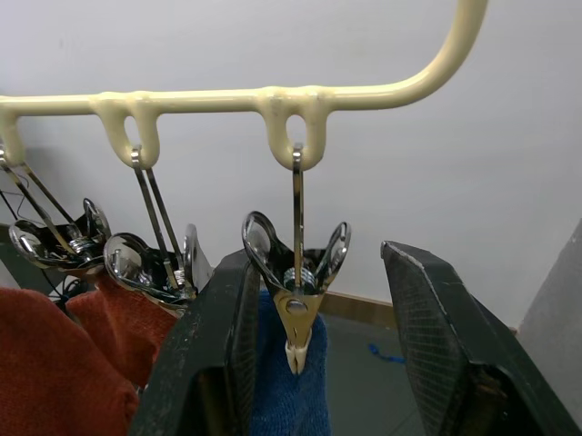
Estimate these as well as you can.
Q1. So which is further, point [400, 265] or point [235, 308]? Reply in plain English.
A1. Point [400, 265] is further away.

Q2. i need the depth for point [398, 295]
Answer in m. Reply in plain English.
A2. Depth: 0.094 m.

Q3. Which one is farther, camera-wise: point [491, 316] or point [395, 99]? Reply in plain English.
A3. I'd go with point [395, 99].

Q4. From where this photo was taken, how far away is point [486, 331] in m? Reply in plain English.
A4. About 0.064 m.

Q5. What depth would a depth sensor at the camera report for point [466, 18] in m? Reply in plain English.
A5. I'd estimate 0.082 m.

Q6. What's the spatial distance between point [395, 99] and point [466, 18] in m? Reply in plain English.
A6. Straight line: 0.024 m.

